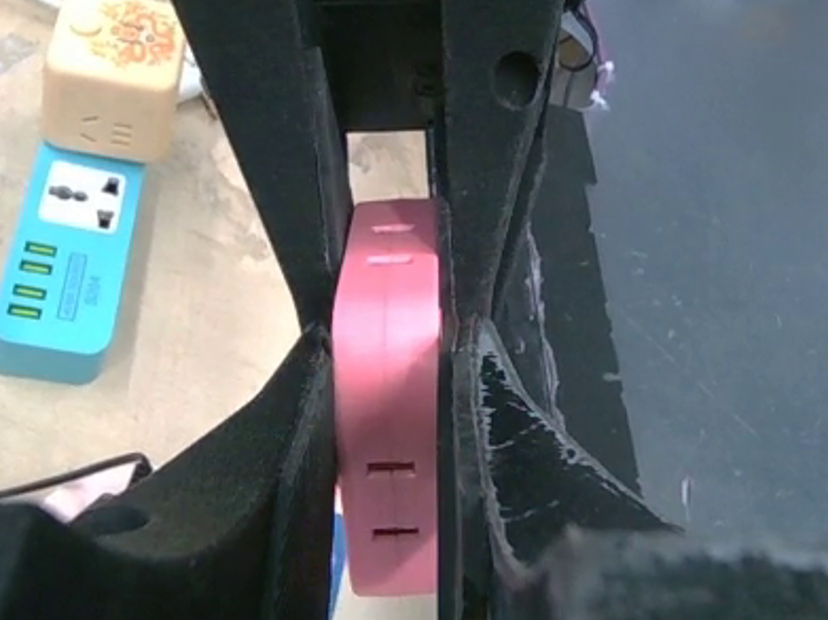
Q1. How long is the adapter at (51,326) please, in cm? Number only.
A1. 10.5

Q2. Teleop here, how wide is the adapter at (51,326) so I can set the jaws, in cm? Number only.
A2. 4.8

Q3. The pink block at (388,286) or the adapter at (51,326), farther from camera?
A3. adapter

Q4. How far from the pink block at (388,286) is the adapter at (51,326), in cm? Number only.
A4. 28.9

